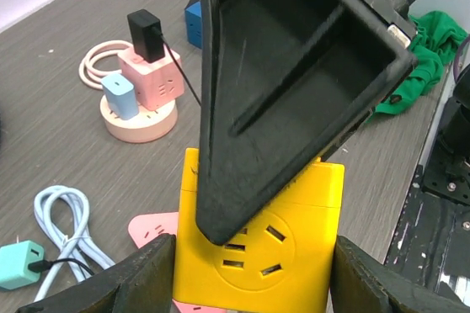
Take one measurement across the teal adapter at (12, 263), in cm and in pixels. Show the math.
Actual size: about 4.4 cm
Endpoints: (9, 245), (18, 287)
Size in the image = sqrt((18 - 9)^2 + (287 - 245)^2) = 43 px
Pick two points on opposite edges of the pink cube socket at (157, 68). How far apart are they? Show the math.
Actual size: about 5.9 cm
Endpoints: (132, 83), (172, 60)
Size in the image = sqrt((172 - 132)^2 + (83 - 60)^2) = 46 px
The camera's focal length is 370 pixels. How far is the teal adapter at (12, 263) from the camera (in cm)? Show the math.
Distance = focal length * actual size / size in the image = 370 * 4.4 / 43 = 37.9 cm
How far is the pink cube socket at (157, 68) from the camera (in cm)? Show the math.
Distance = focal length * actual size / size in the image = 370 * 5.9 / 46 = 47.5 cm
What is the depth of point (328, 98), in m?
0.107
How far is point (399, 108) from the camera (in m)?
0.536
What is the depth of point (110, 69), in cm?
57.4
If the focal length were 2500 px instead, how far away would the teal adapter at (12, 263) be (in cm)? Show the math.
Distance = focal length * actual size / size in the image = 2500 * 4.4 / 43 = 255.8 cm
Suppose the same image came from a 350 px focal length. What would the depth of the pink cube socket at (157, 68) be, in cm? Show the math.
Distance = focal length * actual size / size in the image = 350 * 5.9 / 46 = 44.9 cm
